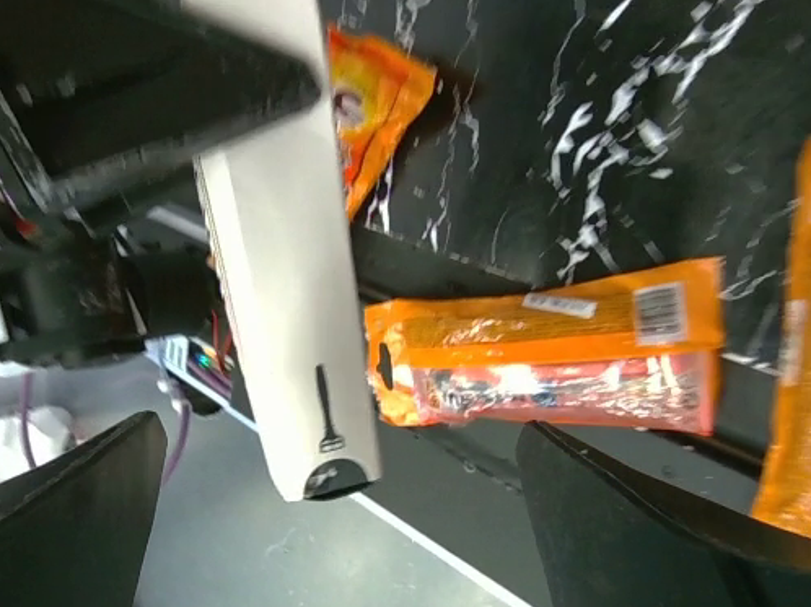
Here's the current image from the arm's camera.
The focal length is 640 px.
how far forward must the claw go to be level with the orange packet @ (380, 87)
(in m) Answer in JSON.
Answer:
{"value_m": 0.227}
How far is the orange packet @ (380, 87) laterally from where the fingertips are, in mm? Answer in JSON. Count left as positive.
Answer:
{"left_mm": -22}
